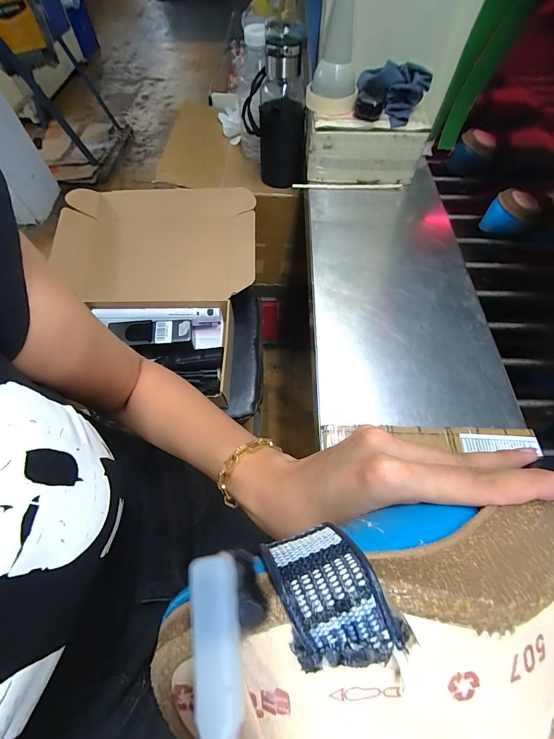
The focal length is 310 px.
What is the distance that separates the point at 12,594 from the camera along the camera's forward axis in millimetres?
141

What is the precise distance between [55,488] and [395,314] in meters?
0.405

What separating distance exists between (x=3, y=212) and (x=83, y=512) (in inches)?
6.39

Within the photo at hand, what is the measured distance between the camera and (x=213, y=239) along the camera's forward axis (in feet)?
2.401

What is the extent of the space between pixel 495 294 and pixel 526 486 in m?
0.482

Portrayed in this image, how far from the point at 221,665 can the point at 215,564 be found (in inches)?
0.90

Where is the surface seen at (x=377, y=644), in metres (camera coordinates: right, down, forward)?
(0.031, 0.083, 0.093)

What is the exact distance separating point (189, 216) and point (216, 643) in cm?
78.0

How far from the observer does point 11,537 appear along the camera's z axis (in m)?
0.142

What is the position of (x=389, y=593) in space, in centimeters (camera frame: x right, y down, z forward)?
(3.5, 7.0, 9.6)

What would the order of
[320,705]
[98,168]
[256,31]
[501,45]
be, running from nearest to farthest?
[320,705]
[501,45]
[256,31]
[98,168]

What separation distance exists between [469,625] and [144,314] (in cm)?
63.1

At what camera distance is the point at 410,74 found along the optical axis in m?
0.501

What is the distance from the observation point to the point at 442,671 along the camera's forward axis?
9.8 cm

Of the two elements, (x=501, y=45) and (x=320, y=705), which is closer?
(x=320, y=705)

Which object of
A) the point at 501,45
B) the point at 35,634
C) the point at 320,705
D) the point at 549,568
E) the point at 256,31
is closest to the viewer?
the point at 320,705

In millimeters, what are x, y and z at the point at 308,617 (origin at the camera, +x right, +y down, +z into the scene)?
(10, 77, 95)

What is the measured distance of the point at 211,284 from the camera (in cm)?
77.6

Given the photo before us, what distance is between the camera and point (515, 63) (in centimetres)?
87.8

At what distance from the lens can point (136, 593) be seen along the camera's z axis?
0.947ft

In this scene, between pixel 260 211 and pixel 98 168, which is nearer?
pixel 260 211

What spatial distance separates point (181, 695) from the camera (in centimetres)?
10.1

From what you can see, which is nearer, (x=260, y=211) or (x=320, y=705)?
(x=320, y=705)
